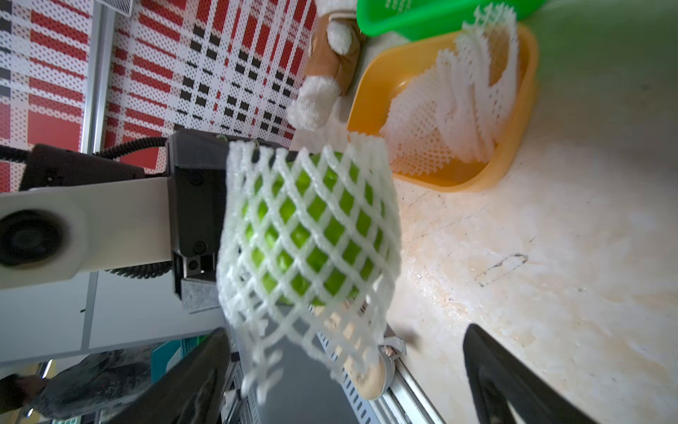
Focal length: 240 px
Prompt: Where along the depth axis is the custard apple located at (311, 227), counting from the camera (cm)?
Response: 7.7 centimeters

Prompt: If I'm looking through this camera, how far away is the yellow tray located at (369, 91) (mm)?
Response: 397 millimeters

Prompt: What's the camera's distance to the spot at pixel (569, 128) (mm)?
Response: 231 millimeters

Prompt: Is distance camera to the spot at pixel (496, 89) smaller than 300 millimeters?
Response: yes

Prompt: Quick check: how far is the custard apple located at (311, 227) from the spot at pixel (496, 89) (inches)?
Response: 8.1 inches

